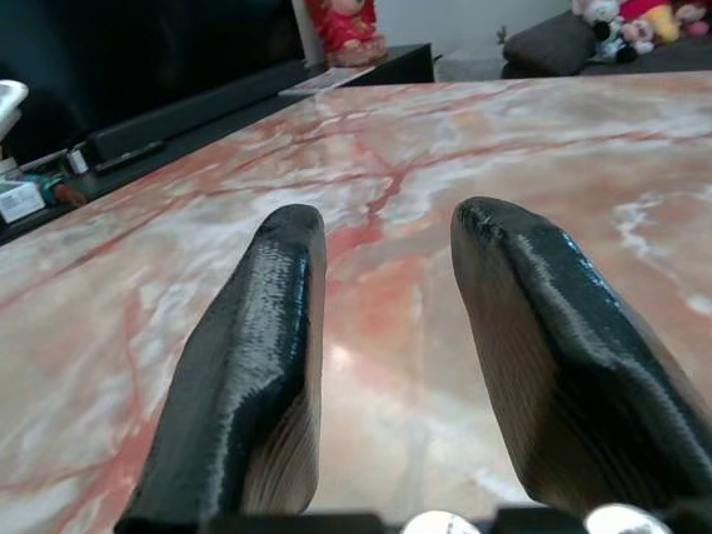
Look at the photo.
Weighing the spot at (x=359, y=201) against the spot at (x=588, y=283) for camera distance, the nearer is the spot at (x=588, y=283).
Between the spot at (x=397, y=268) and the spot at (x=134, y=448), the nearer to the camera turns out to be the spot at (x=134, y=448).
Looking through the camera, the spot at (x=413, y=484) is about 19 centimeters away.
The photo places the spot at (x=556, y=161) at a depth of 40 centimeters.
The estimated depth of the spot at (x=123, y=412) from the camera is 25 centimeters.
